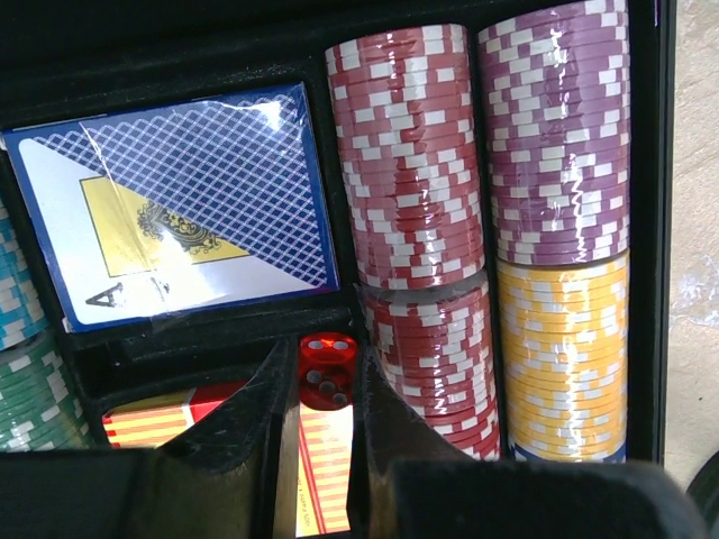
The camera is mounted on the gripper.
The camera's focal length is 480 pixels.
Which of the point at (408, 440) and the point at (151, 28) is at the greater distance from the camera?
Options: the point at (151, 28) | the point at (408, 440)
the point at (151, 28)
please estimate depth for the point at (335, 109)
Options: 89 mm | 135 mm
135 mm
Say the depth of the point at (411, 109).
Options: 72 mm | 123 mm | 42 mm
123 mm
